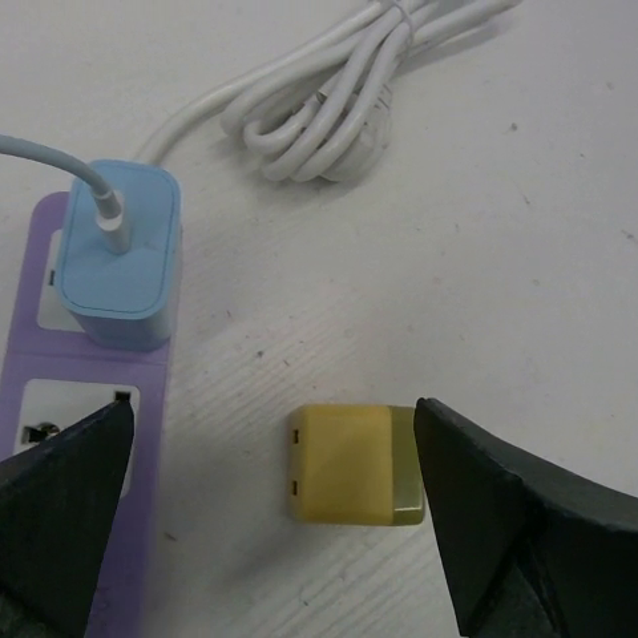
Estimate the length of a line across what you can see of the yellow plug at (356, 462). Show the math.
True span ≈ 3.9 cm
Endpoints: (356, 404), (356, 524)
Span in the image = 524 − 404 = 120 px
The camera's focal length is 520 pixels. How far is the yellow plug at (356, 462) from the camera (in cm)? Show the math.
Distance from the camera = focal length × true span / span in the image = 520 × 3.9 / 120 = 16.9 cm
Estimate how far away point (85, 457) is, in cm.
11.5
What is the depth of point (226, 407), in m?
0.195
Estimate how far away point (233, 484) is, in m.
0.188
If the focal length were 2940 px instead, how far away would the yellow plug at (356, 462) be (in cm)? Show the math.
Distance from the camera = focal length × true span / span in the image = 2940 × 3.9 / 120 = 95.5 cm
